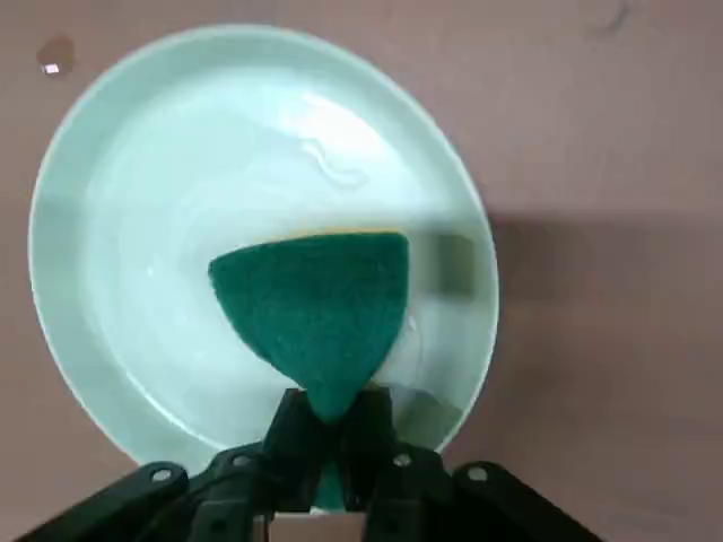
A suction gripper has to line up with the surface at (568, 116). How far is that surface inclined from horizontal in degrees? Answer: roughly 0 degrees
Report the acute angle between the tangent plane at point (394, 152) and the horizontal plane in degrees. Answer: roughly 23 degrees
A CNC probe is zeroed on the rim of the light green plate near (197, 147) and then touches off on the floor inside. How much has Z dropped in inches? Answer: roughly 0.6 inches
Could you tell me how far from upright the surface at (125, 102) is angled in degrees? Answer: roughly 40 degrees
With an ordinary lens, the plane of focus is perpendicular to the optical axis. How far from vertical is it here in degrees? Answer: roughly 74 degrees
